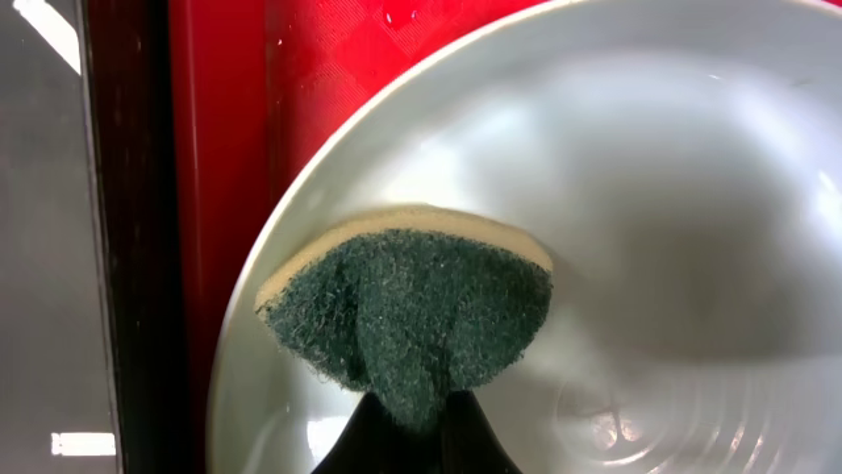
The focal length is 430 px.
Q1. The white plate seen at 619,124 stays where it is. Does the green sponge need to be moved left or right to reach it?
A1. right

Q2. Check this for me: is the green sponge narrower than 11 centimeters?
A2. Yep

